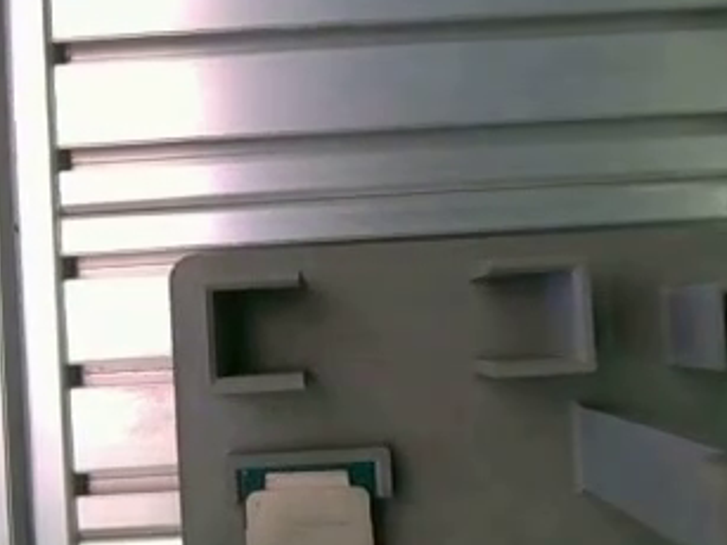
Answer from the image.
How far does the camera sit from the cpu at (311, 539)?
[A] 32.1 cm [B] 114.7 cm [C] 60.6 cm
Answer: [A] 32.1 cm
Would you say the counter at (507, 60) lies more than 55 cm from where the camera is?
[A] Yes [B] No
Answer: [B] No
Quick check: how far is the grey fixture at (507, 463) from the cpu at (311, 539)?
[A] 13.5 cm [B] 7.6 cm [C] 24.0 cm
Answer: [B] 7.6 cm
